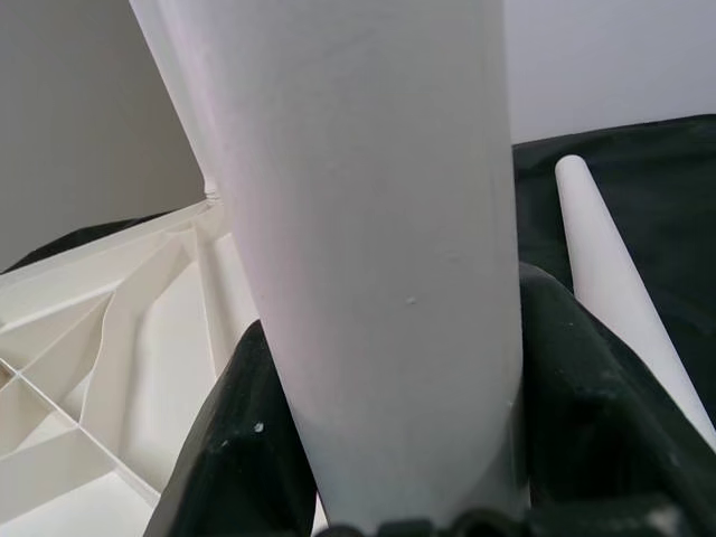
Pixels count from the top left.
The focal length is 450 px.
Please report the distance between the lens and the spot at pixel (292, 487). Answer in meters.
0.062 meters
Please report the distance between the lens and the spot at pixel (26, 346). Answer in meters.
0.405 meters
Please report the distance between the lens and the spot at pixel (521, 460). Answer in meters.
0.067 meters
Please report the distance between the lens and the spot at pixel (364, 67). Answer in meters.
0.055 meters
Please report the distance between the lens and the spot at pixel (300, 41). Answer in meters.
0.054 meters
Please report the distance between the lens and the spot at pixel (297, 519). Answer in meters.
0.064 meters
